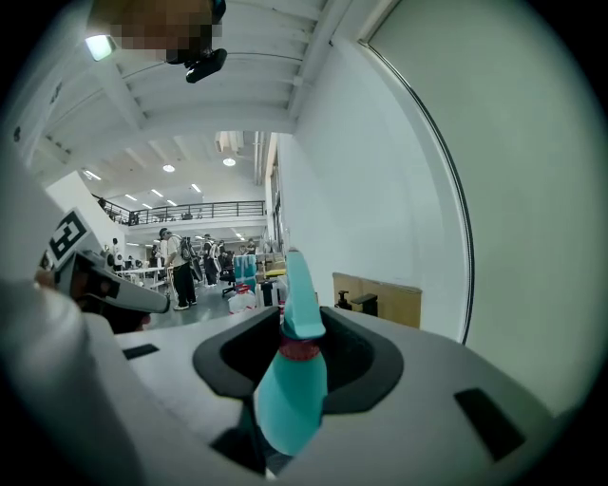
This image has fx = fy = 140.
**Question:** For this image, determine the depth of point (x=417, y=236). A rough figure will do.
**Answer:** It's roughly 0.39 m from the lens.

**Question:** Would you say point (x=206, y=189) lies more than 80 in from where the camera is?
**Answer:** yes

